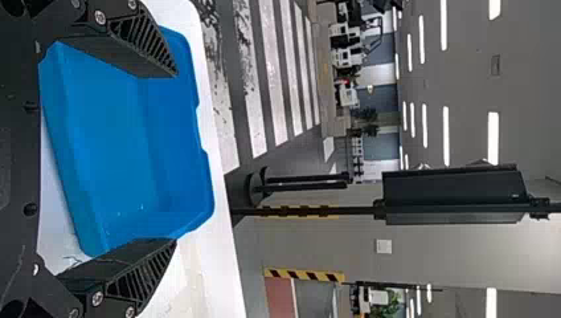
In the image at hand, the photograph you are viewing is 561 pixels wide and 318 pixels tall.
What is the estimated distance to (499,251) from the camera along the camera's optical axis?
7.267 feet

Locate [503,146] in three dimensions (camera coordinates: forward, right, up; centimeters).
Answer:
(352.2, 276.5, 14.3)

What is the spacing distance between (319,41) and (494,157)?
478.2cm

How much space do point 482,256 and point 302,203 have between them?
1.52 metres

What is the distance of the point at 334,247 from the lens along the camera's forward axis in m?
2.60

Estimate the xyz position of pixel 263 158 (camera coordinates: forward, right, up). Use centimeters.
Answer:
(312.7, -18.4, -0.5)

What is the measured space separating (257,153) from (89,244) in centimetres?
261.0

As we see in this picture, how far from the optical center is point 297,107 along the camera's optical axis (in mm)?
4684

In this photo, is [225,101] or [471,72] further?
[471,72]

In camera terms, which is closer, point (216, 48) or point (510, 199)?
point (510, 199)

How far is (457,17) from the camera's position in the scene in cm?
492.2

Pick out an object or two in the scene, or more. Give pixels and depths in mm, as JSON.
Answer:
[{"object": "bare tray floor", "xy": [119, 145], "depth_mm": 447}]

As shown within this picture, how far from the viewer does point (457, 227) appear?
2273 mm

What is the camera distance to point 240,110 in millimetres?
2610

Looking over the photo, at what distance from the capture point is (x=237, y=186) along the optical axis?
2.49 metres

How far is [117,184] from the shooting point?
1.433 ft

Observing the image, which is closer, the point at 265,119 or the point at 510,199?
the point at 510,199

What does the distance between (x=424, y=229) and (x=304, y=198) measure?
3.612 ft
